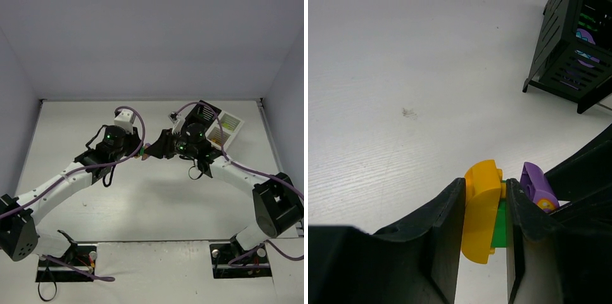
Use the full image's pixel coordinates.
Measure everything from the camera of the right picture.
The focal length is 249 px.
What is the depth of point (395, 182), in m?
0.320
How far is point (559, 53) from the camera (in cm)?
30.5
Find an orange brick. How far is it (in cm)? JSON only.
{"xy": [481, 218], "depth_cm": 14.5}
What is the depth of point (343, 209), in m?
0.299
